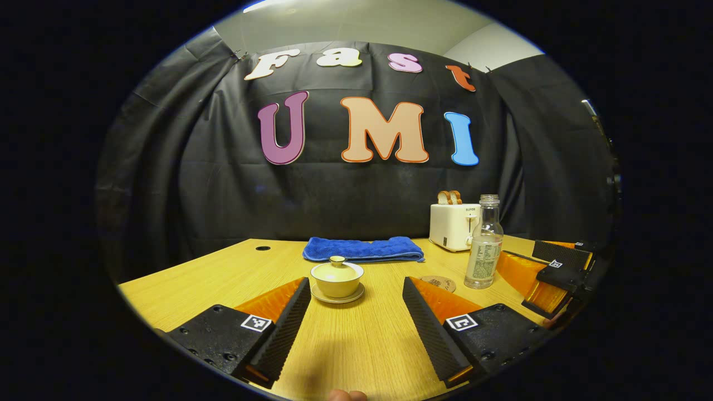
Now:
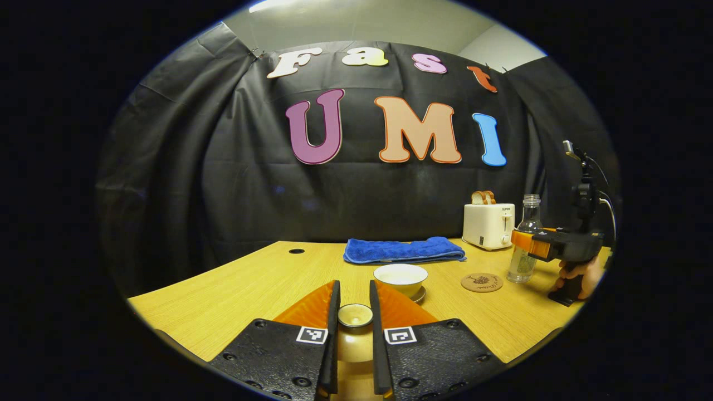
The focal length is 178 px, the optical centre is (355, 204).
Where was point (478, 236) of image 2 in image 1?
[442, 237]
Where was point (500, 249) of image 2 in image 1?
[464, 250]
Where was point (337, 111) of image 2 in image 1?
[301, 113]
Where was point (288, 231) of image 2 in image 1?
[258, 230]
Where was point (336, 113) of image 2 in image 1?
[300, 114]
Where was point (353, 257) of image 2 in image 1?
[310, 255]
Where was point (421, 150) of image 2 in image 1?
[385, 150]
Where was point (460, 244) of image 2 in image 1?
[424, 245]
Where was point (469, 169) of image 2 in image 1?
[437, 168]
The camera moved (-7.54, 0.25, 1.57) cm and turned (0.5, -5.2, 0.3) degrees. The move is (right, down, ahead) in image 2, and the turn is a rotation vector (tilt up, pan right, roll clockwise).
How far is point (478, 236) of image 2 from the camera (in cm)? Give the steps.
Match in image 1: (442, 237)
Lens distortion: too large to triangulate
Depth ≈ 47.9 cm
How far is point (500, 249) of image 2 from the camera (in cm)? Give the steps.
Match in image 1: (464, 250)
Lens distortion: too large to triangulate
Depth ≈ 42.1 cm
